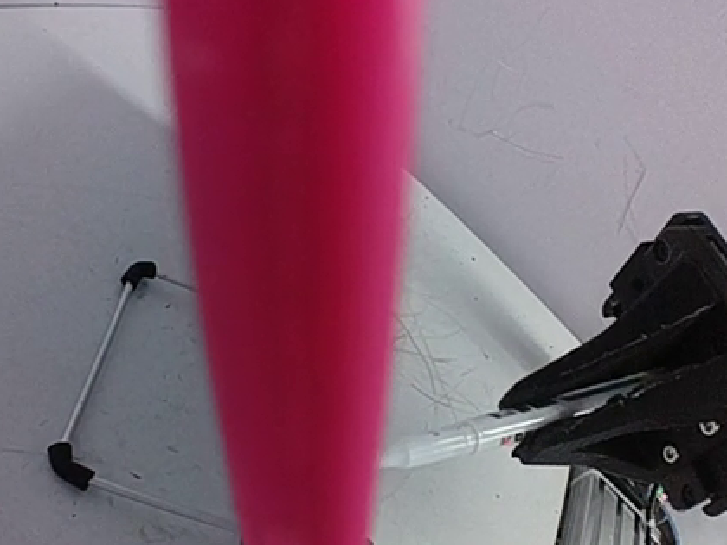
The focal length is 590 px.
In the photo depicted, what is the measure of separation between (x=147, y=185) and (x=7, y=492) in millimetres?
265

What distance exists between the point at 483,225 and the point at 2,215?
612mm

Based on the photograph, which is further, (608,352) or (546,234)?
(546,234)

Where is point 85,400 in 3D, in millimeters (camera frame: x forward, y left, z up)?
(270, 140, -64)

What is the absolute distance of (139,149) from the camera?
0.45m

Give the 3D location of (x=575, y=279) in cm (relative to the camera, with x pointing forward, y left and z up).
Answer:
(76.2, -28.6, -0.7)

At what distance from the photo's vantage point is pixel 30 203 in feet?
1.09

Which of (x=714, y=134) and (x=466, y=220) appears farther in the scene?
(x=466, y=220)

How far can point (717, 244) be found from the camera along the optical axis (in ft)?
0.61

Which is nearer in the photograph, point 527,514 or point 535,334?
point 527,514

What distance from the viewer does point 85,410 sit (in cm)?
26.5

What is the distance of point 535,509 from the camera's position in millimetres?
431

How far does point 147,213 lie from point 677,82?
617 millimetres

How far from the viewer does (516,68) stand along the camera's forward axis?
0.71 metres

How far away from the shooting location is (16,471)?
220mm

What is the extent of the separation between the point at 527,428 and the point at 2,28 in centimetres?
55.0

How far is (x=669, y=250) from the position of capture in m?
0.19

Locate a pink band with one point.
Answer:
(295, 250)
